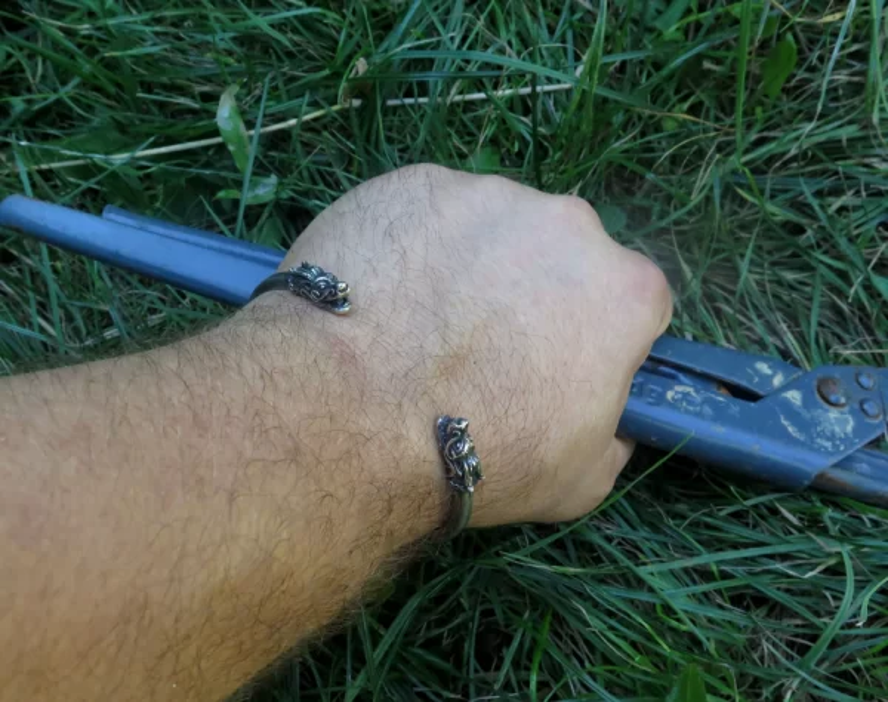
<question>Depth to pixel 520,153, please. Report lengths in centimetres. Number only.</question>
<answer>36.2</answer>
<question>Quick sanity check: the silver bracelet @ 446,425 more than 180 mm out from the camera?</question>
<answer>Yes</answer>
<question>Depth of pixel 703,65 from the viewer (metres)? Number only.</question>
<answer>0.352</answer>
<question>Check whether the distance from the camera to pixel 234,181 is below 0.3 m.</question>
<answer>No</answer>
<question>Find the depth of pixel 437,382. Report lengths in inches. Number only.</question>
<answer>10.9</answer>
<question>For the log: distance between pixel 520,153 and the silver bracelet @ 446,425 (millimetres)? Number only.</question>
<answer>119</answer>
